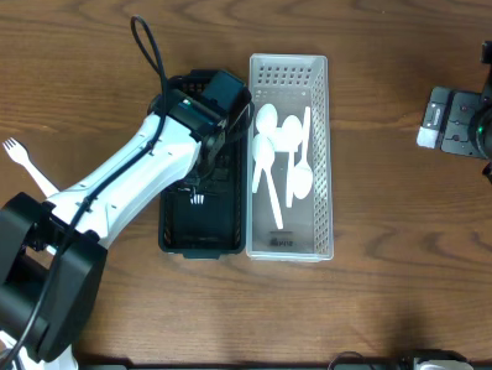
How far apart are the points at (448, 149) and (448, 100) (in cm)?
5.3
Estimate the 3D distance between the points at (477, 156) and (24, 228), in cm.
46.0
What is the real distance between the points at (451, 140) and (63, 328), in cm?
43.1
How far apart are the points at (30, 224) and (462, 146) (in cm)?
44.2
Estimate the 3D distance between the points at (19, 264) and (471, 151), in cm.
46.6
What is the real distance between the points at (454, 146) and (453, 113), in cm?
3.5
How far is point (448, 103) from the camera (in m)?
0.608
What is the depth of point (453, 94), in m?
0.590
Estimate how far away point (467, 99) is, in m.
0.585
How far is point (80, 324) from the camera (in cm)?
50.6
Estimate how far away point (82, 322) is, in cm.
50.5
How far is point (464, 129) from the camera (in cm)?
59.1
